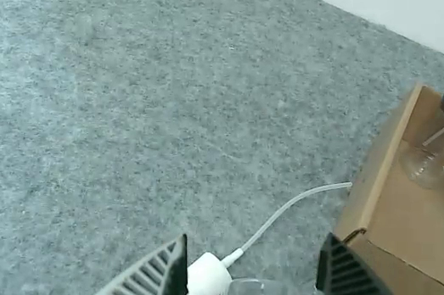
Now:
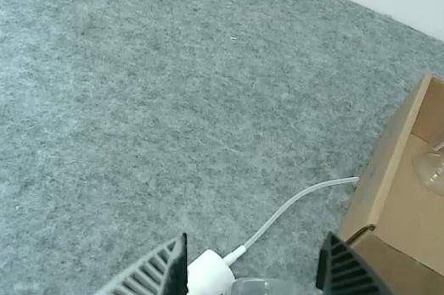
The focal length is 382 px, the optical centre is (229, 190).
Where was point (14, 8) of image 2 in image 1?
[20, 20]
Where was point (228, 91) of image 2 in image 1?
[227, 100]
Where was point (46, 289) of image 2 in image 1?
[51, 290]
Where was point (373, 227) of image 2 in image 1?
[364, 231]
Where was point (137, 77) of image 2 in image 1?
[138, 86]
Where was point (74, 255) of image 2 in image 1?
[78, 258]
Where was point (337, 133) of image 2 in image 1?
[332, 140]
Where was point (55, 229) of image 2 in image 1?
[60, 233]
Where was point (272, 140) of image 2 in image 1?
[269, 147]
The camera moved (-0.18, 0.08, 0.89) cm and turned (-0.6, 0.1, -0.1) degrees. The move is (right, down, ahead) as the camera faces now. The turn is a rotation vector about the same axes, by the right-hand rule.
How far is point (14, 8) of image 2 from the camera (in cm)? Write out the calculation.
In image 1: (20, 20)
Lens distortion: small
With the camera's turn undone = (20, 20) rotated by (0.6, -0.1, 0.1) degrees = (18, 15)
Shift in y = 15 − 8 = 7 px, too small to triangulate
Estimated depth ≈ 27.0 cm
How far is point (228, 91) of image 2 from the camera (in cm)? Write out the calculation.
In image 1: (227, 100)
Lens distortion: small
With the camera's turn undone = (227, 100) rotated by (0.6, -0.1, 0.1) degrees = (226, 96)
Shift in y = 96 − 91 = 5 px, too small to triangulate
Estimated depth ≈ 26.3 cm
